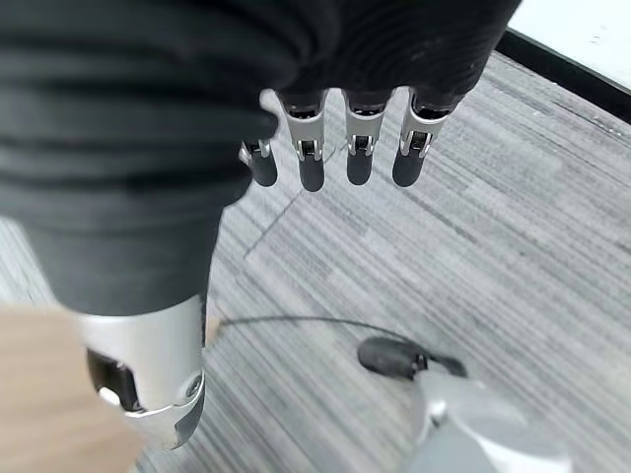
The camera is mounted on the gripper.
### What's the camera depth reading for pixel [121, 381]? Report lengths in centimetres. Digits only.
18.7

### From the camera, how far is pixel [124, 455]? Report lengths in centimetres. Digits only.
53.1

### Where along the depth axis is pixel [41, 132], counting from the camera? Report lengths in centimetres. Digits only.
8.0

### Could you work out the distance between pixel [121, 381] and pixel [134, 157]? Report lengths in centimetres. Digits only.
17.1

